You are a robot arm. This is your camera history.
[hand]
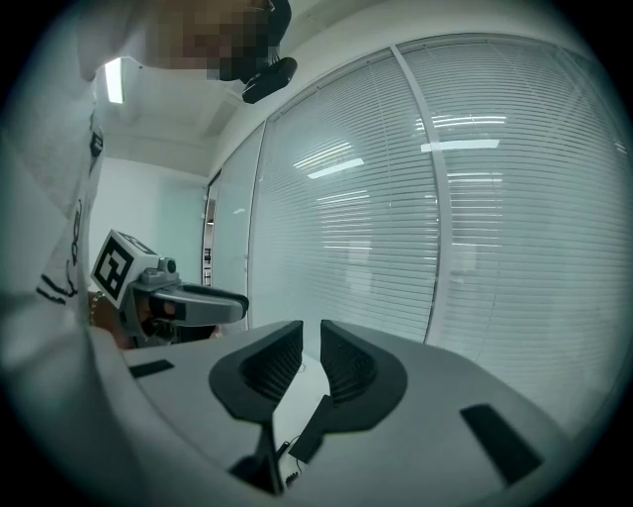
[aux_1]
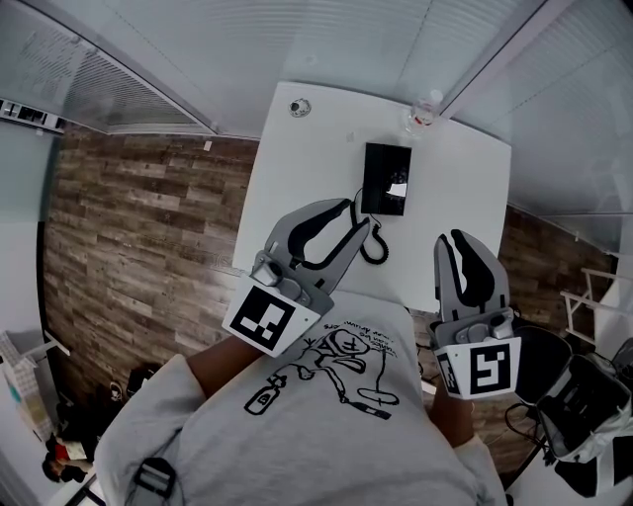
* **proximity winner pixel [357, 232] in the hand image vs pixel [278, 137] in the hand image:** pixel [357, 232] in the hand image
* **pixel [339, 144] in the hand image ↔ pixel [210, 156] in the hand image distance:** 117.5 inches
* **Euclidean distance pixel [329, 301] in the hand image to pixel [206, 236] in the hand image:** 103.9 inches
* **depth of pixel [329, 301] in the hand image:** 23.6 inches
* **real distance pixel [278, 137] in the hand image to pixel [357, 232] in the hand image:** 35.2 inches
